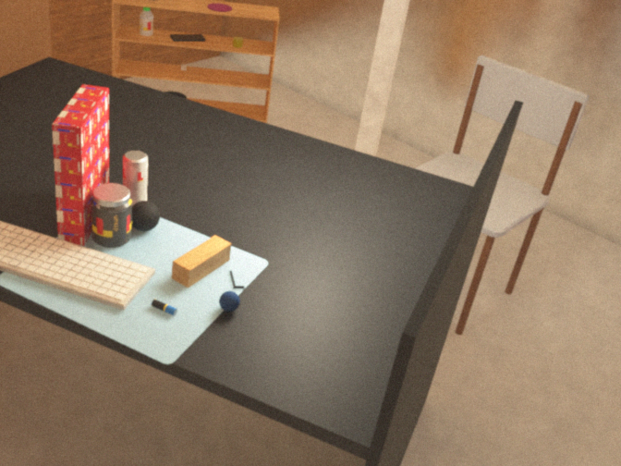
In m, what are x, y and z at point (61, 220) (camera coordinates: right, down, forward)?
(-0.506, -0.025, 1.468)

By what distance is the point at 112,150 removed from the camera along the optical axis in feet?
6.10

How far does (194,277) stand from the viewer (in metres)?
1.44

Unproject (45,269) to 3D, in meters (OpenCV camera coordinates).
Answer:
(-0.511, 0.071, 1.393)

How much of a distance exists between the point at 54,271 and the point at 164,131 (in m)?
0.69

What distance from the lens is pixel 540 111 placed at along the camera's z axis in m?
2.63

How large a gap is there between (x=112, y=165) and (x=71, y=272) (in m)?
0.46

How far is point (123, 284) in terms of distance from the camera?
4.564ft

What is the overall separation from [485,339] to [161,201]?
1.49 m

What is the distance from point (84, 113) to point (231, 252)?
1.361ft

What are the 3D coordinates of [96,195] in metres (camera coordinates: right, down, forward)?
(-0.430, -0.075, 1.456)

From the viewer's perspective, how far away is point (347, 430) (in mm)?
1196

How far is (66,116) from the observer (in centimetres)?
138.6

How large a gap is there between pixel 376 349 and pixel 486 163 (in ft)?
1.49

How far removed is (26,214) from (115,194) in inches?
9.74

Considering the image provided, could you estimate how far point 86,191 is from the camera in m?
1.46

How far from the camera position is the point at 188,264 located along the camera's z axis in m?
1.43

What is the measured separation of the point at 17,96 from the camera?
80.25 inches
